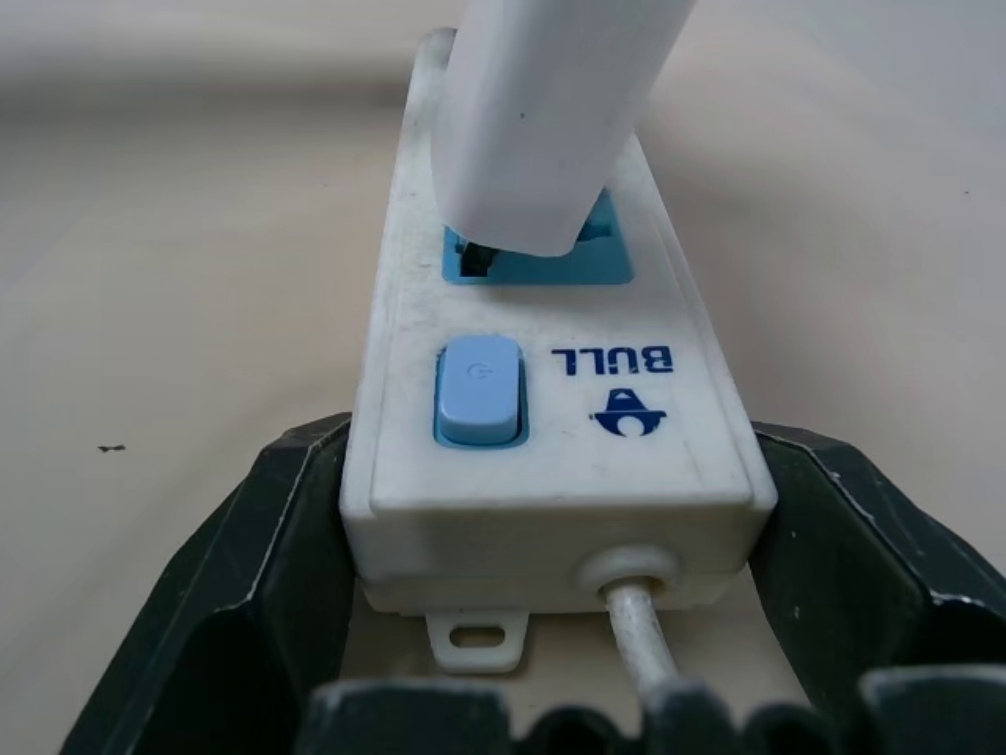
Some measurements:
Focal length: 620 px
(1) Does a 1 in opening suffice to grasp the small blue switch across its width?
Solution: yes
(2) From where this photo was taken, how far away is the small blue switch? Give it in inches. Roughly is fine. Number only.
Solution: 3
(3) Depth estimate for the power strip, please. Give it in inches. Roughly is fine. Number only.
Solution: 3
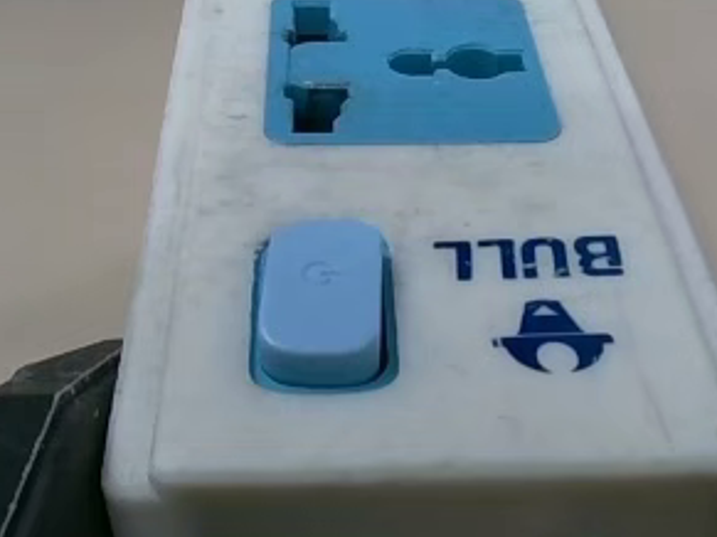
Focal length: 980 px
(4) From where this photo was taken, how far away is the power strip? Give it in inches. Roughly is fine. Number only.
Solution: 3
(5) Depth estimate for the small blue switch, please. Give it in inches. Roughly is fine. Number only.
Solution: 3
